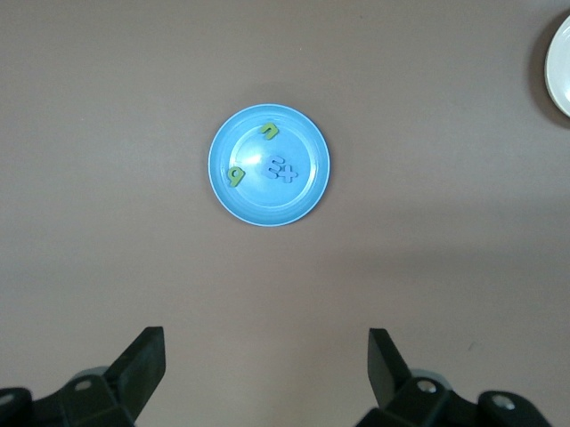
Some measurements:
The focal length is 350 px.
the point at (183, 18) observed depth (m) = 0.561
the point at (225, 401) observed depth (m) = 0.637
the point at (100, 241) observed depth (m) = 0.607
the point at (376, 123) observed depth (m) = 0.576
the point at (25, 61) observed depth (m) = 0.573
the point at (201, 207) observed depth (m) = 0.597
